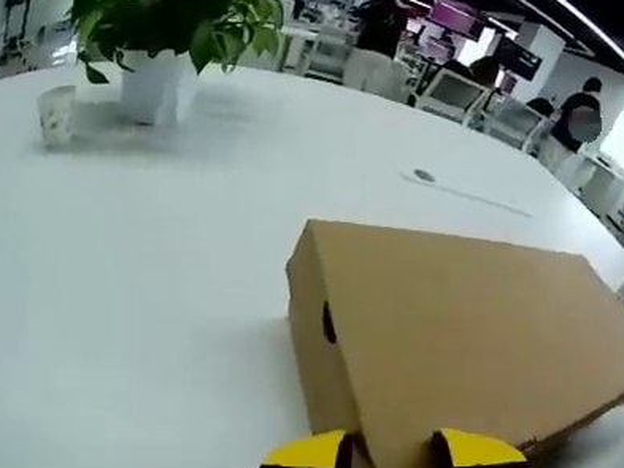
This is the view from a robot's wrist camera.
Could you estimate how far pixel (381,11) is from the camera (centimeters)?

230.2 centimeters.

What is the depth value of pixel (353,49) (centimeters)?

262.2 centimeters.

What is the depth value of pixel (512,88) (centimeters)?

328.9 centimeters.

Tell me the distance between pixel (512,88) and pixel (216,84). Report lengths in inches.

153.2 inches.

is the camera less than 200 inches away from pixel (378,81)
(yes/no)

Yes.

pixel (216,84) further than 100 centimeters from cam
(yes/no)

No.

